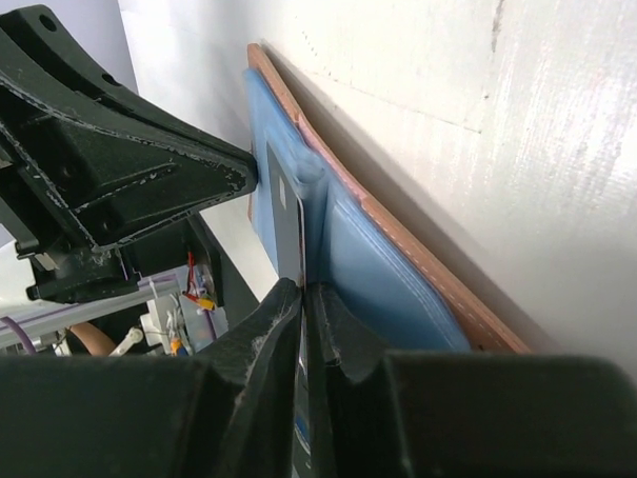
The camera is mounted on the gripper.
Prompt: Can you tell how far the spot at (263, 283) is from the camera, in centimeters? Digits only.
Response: 26.9

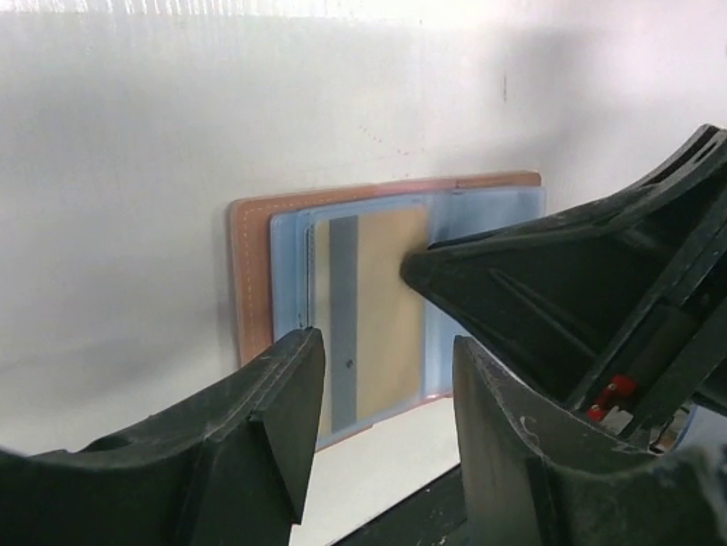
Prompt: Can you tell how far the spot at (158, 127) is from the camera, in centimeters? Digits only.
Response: 15.7

